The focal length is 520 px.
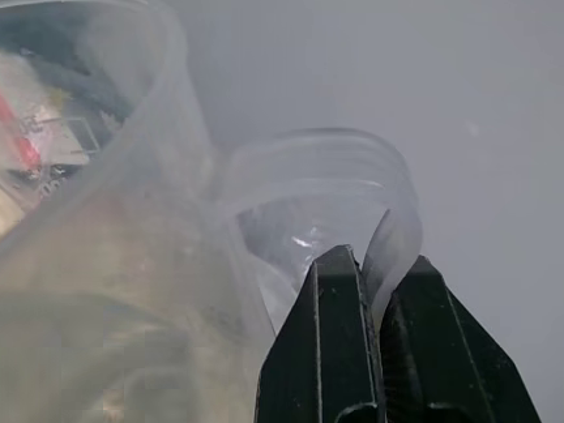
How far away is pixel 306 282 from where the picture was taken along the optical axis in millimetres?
74

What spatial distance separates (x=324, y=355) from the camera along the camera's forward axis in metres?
0.063

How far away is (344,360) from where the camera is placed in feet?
0.205

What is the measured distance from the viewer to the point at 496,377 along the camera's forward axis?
6.2 cm

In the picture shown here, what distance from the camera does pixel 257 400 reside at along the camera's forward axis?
0.061 meters

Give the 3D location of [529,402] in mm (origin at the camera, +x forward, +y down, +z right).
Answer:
(64, 25, 33)

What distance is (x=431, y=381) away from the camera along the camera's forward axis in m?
0.064

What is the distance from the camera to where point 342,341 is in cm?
6.4

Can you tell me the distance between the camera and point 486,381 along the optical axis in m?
0.061

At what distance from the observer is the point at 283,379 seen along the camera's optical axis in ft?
0.203
